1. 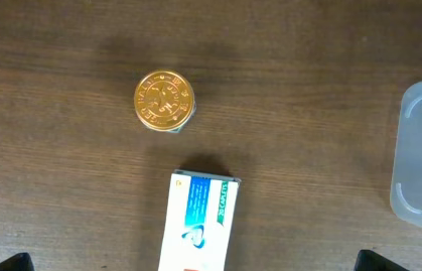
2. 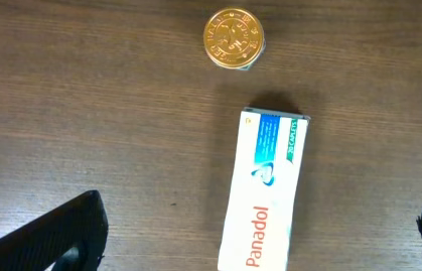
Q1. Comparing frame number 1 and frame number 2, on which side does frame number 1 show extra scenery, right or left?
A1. right

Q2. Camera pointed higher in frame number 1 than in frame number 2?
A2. yes

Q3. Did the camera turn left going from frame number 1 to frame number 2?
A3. yes

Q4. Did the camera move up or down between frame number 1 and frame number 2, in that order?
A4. down

